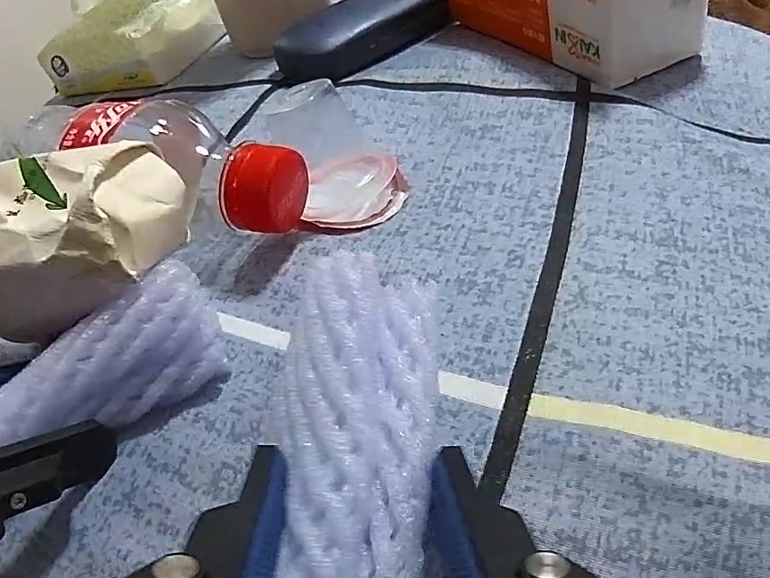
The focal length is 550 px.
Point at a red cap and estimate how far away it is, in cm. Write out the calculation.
Location: (267, 188)
Endpoints: (218, 184), (308, 194)
Size in the image = sqrt((308 - 218)^2 + (194 - 184)^2) = 91 px
Actual size ≈ 3.0 cm
Distance from the camera = focal length * actual size / size in the image = 550 * 3.0 / 91 = 18.1 cm
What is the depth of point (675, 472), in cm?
11.3
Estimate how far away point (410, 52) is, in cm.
27.5
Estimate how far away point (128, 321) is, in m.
0.149
